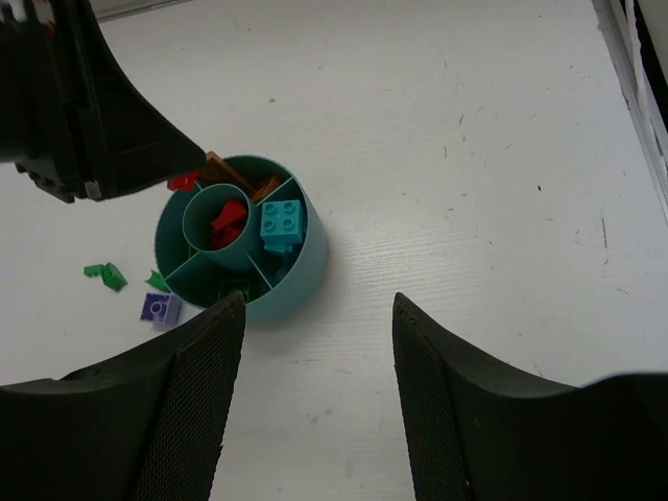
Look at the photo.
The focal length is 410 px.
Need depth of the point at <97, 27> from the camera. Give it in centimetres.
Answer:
Roughly 19.8 cm from the viewpoint.
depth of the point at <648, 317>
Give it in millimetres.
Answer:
About 354 mm.
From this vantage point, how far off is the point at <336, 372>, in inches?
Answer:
Maybe 15.6 in.
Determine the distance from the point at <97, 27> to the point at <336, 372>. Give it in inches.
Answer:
Straight line: 12.7 in.
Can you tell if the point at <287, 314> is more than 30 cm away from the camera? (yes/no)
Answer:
yes
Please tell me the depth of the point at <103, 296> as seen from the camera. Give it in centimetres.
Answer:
About 48.2 cm.
